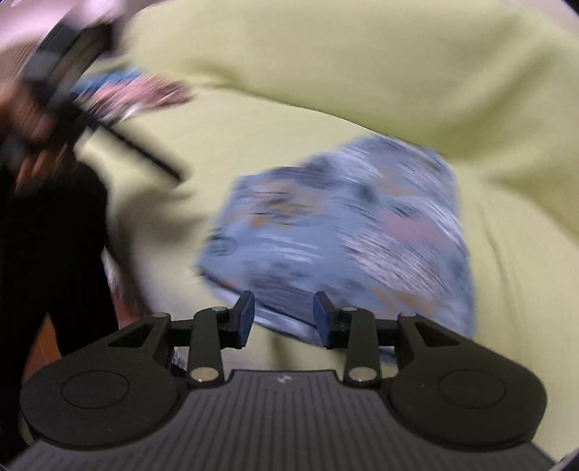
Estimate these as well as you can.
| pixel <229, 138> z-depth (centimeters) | 47 |
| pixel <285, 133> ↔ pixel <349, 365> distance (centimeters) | 50 |
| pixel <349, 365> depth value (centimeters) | 6 |
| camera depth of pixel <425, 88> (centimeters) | 49 |
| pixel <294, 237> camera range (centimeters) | 26 |
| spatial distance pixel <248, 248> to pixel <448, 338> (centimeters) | 20 |
